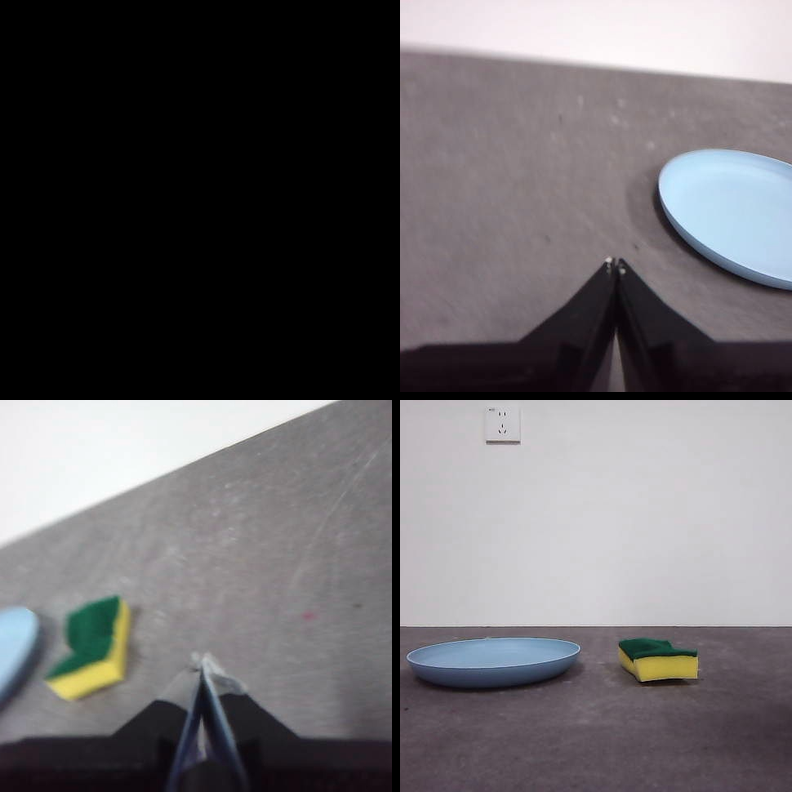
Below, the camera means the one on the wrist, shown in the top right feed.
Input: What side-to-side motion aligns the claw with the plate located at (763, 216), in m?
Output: right by 0.146
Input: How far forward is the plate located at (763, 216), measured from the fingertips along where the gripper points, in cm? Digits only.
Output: 22.2
